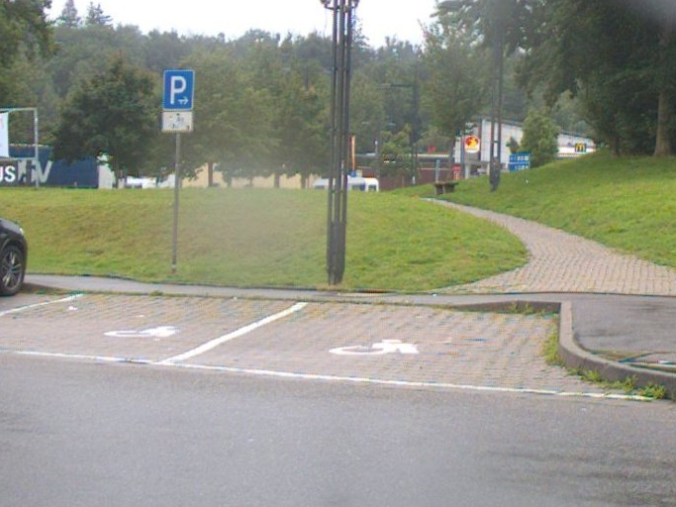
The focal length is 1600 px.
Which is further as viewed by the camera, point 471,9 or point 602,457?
point 471,9

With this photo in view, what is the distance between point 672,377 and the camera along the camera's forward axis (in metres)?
12.0

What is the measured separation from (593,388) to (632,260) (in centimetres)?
1247

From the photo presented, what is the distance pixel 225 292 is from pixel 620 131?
32802 millimetres

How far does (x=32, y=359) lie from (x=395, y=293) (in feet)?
26.0

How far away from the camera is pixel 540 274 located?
2320cm

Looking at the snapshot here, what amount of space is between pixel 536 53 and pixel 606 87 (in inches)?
260

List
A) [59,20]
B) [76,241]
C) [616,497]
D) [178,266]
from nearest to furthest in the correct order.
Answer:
[616,497], [178,266], [76,241], [59,20]

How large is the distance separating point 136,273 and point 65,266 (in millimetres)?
3329

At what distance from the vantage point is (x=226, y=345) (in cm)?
1637

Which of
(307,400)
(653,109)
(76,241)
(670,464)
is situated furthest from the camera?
(653,109)

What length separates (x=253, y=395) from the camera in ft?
40.6

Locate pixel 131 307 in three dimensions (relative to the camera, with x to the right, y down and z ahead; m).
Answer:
(-2.63, 0.66, 20.87)

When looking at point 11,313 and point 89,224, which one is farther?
point 89,224

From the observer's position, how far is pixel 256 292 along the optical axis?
22362mm

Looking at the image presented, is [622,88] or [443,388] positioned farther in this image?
[622,88]

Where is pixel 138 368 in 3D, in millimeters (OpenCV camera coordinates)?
(-1704, 940, 13982)

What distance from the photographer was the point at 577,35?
48.8 metres

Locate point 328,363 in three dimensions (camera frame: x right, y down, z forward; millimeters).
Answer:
(-85, 951, 14601)

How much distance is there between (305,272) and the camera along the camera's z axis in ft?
82.5

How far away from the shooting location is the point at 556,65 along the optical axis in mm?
48775

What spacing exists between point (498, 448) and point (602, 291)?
36.4 ft

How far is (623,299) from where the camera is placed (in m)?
18.6
